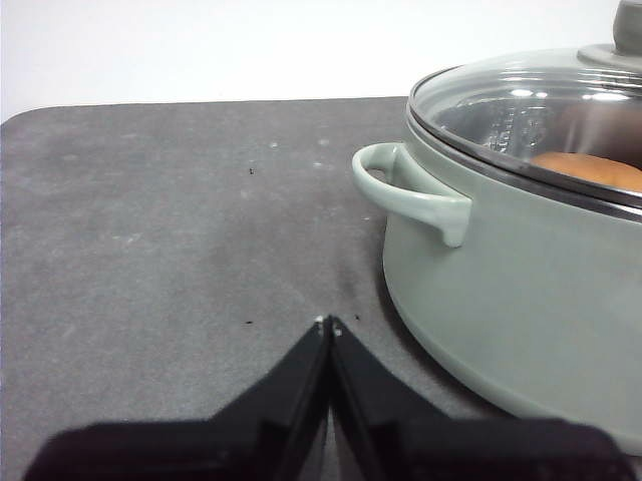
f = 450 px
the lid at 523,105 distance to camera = 33.1 cm.
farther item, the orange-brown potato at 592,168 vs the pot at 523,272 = The orange-brown potato.
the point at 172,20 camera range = 66.9 cm.
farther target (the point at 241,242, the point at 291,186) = The point at 291,186.
